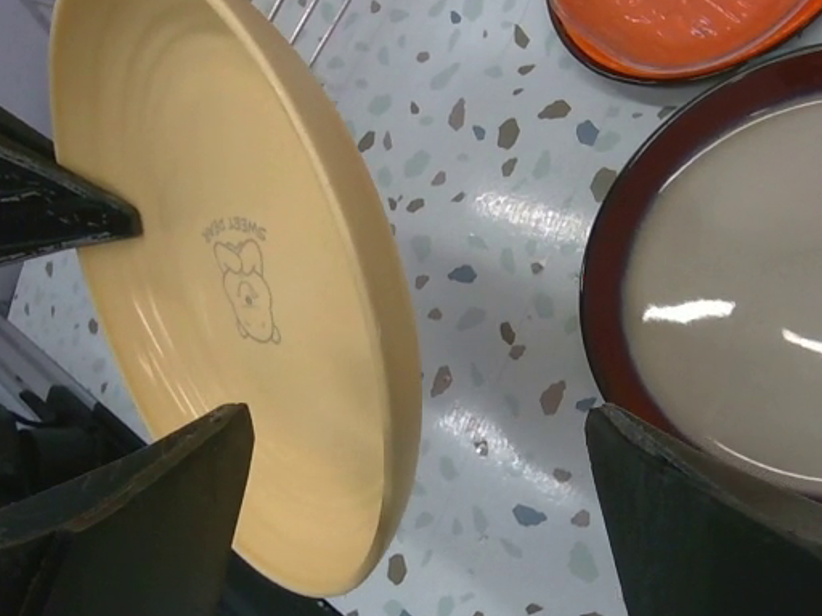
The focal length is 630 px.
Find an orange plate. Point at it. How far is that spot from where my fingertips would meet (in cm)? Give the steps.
Where the fingertips would meet: pixel (416, 417), depth ≈ 14.9 cm
Orange plate: pixel (663, 12), depth ≈ 31.6 cm
Ahead = object depth - fingertip depth = 31.6 - 14.9 = 16.7 cm
Right of the fingertips ≈ 12.3 cm
Down from the fingertips ≈ -18.5 cm
Distance = √(ahead² + right² + down²) = √(16.7² + 12.3² + (-18.5)²) = 27.8 cm
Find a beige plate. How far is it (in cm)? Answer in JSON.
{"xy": [260, 292], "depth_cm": 20.2}
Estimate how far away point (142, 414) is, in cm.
26.2
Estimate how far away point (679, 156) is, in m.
0.293
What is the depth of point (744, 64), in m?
0.285
